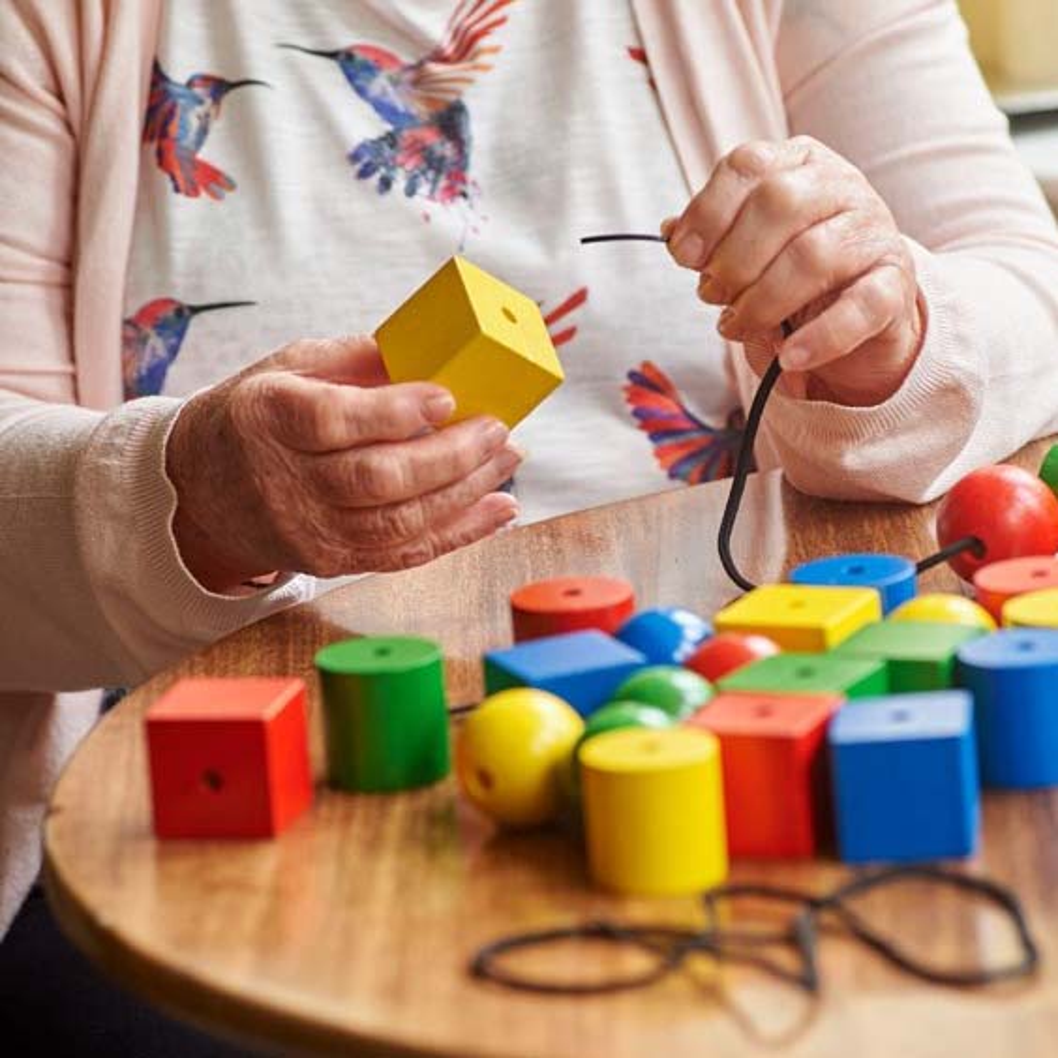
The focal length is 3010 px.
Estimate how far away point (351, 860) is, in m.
0.875
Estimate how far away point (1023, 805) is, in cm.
87.7
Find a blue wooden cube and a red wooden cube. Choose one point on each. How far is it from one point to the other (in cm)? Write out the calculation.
Blue wooden cube: pixel (905, 777), depth ~ 83.7 cm
Red wooden cube: pixel (229, 758), depth ~ 89.6 cm
Difference across the image ~ 19.3 cm
Depth difference = 89.6 - 83.7 = 5.9 cm
Straight-line distance = sqrt(difference across the image**2 + depth difference**2) = sqrt(19.3**2 + 5.9**2) = 20.2 cm
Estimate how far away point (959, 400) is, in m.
1.237
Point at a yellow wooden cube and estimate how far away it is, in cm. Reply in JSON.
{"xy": [473, 344], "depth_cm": 105.6}
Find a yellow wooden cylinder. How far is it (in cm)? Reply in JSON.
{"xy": [655, 811], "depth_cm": 83.1}
